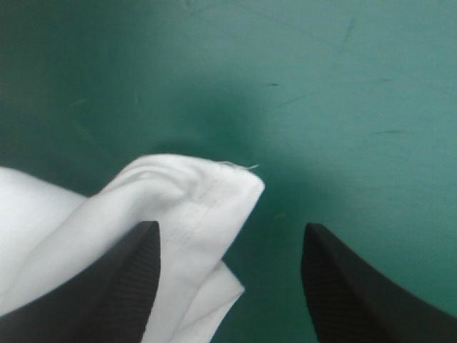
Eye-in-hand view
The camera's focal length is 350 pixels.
Question: If this image were displayed mirrored, would the part of the bare teal-green desk cover seen at (329, 93) show up on the right or left half?
Answer: left

Question: Which way should the camera turn, left or right, for the bare teal-green desk cover seen at (329, 93) to still be visible after whatever is at the centre of the current view has left the frame?
Answer: right

